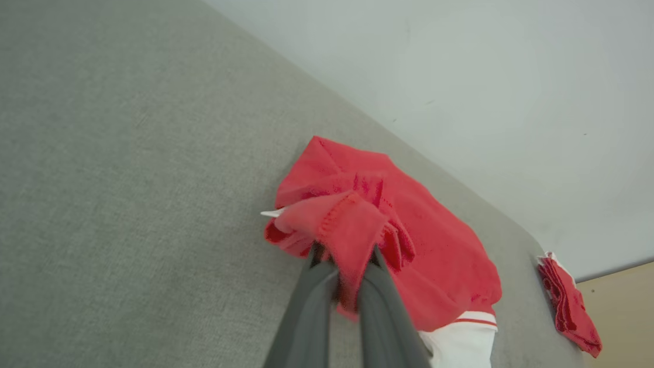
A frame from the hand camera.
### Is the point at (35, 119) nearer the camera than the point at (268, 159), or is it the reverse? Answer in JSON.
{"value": "point at (35, 119)"}

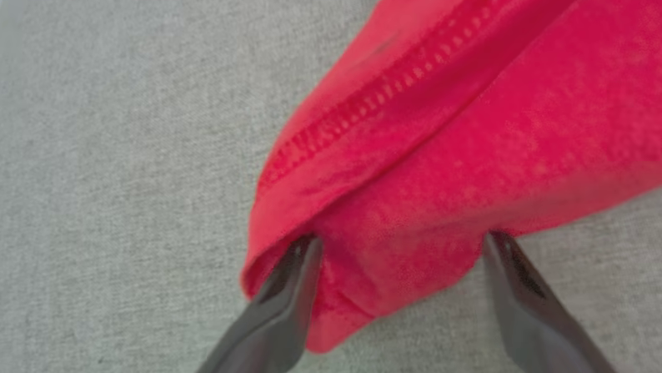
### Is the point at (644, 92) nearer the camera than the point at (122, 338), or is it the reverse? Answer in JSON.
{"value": "point at (644, 92)"}

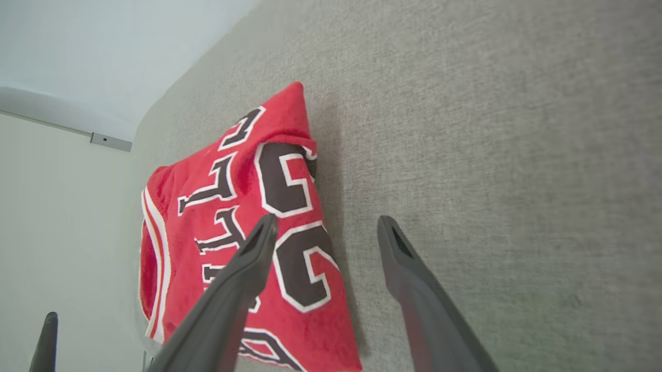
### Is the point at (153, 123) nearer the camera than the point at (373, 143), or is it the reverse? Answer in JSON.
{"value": "point at (373, 143)"}

